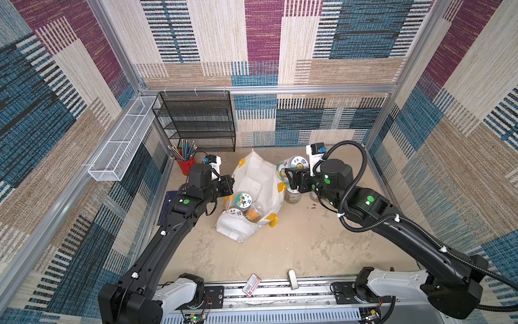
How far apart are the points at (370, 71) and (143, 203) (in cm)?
121.7
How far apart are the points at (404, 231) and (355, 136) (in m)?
0.894
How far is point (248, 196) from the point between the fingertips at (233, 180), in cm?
17.0
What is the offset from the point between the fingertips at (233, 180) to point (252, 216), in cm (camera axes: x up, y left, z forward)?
-15.5, -7.0, 7.9
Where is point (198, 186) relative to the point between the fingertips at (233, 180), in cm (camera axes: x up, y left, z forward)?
-0.5, 6.8, -21.4
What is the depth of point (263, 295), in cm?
76.6
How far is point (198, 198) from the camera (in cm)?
57.8
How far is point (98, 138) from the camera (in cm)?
72.2
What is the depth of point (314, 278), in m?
0.809
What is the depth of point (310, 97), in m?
1.024
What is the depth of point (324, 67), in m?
0.902
